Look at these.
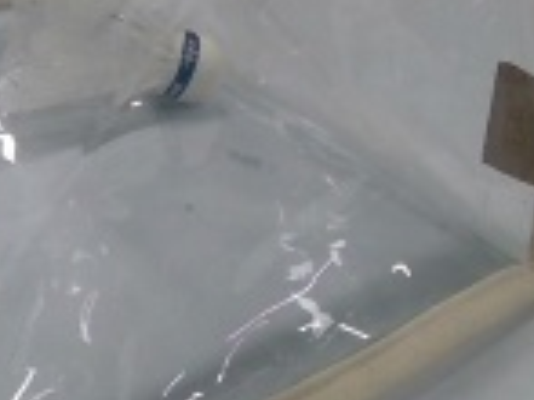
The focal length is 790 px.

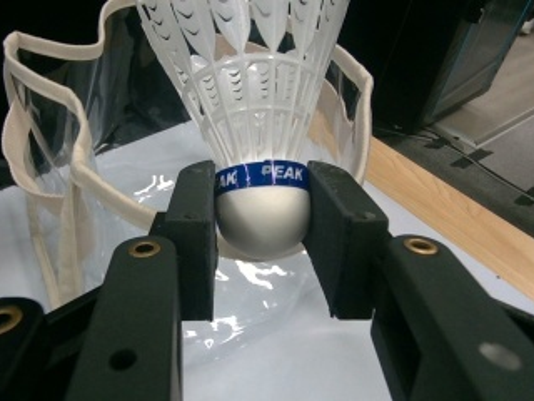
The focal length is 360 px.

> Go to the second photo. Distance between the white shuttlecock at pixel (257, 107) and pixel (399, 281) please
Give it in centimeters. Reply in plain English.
roughly 5.8cm
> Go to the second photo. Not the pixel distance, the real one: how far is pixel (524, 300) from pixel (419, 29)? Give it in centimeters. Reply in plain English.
approx 124.3cm
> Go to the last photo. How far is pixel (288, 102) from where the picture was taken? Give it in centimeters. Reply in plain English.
Maybe 10.2cm.
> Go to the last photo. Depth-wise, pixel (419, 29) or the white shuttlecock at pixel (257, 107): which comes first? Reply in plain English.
The nearer one is the white shuttlecock at pixel (257, 107).
